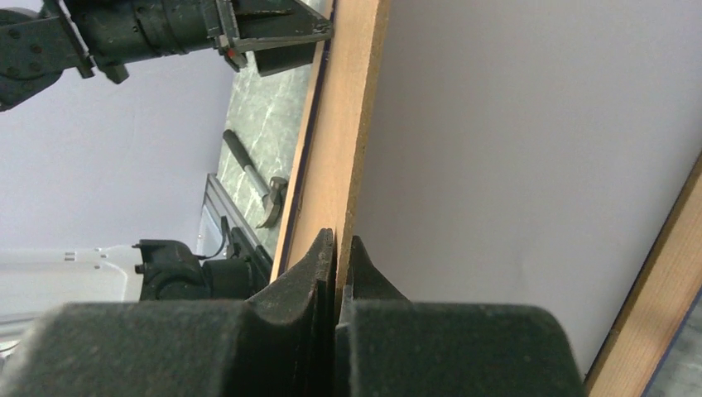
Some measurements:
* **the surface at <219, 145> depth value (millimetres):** 708
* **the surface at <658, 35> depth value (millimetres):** 160
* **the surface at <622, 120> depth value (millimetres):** 172
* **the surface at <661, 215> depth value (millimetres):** 159
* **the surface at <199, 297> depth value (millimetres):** 436
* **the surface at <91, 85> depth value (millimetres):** 559
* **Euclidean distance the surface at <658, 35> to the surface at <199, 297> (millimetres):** 472
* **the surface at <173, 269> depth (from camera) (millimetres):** 418
